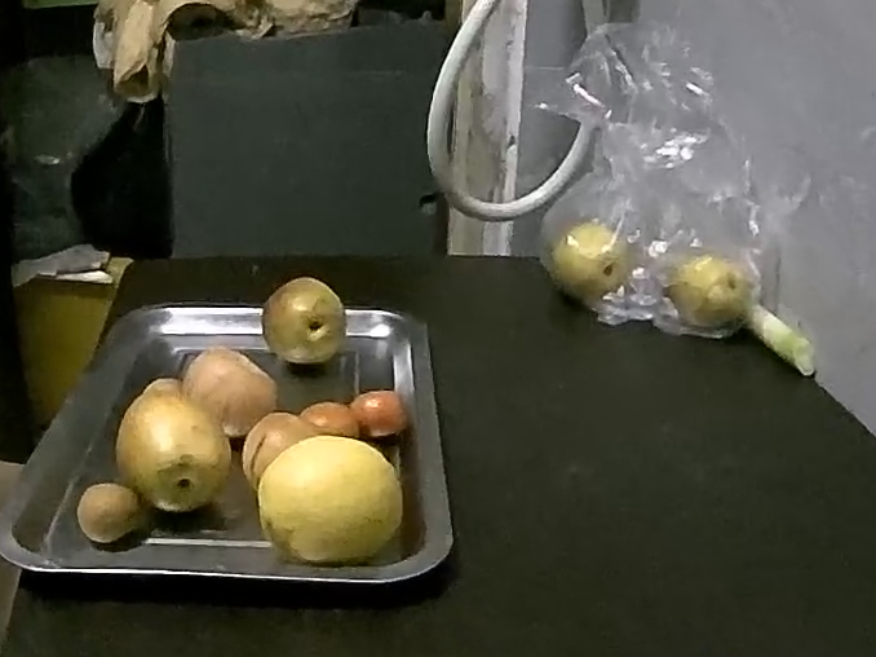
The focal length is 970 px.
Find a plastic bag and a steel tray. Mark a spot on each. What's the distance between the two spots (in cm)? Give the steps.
Plastic bag: at (653, 238), depth ≈ 68.5 cm
Steel tray: at (150, 343), depth ≈ 63.2 cm
Difference across the image ≈ 36.2 cm
Depth difference = 68.5 - 63.2 = 5.3 cm
Distance = √(difference across the image² + depth difference²) = √(36.2² + 5.3²) = 36.6 cm
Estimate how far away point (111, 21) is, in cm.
174.8
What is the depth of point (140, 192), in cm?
186.1
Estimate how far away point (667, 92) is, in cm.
71.6
